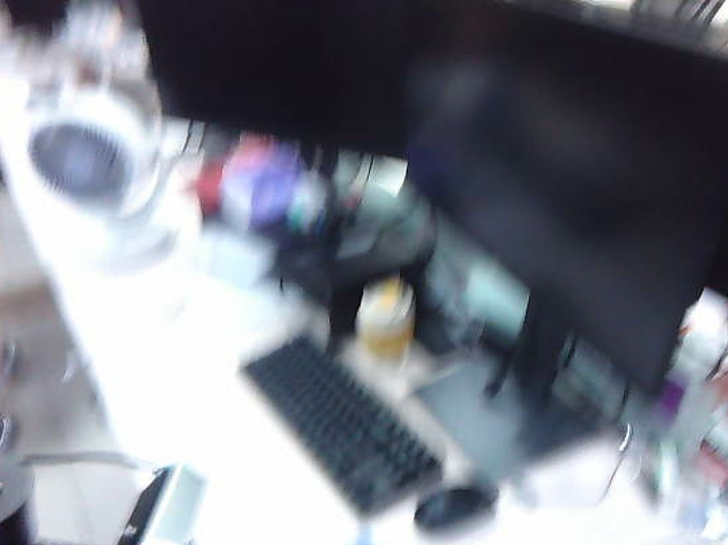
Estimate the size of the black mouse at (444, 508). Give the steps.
Physical size ≈ 11.3 cm
Edge pixels: (414, 520), (495, 489)
Size in pixels = sqrt((495 - 414)^2 + (520 - 489)^2) = 87 px
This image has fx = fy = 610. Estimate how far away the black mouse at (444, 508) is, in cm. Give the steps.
Distance = focal length * physical size / size in pixels = 610 * 11.3 / 87 = 79.2 cm
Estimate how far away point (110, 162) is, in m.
1.190
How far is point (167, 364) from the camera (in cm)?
100.1
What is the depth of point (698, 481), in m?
0.816
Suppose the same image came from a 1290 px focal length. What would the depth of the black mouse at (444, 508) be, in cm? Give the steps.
Distance = focal length * physical size / size in pixels = 1290 * 11.3 / 87 = 167.6 cm
